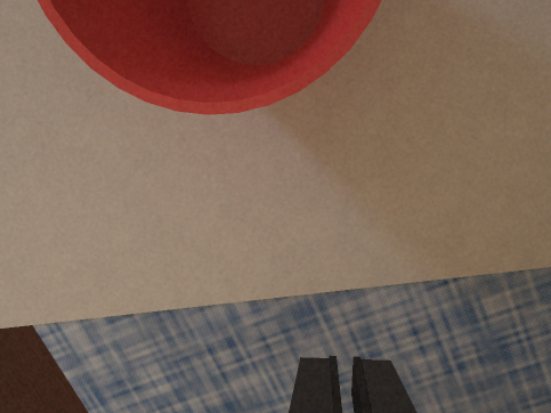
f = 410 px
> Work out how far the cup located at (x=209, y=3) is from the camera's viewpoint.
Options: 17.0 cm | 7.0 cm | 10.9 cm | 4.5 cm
17.0 cm
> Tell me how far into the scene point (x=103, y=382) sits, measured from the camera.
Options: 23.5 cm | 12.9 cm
23.5 cm
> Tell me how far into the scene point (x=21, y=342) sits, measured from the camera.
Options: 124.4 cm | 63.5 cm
124.4 cm
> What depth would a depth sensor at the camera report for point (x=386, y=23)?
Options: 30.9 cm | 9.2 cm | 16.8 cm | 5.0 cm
16.8 cm
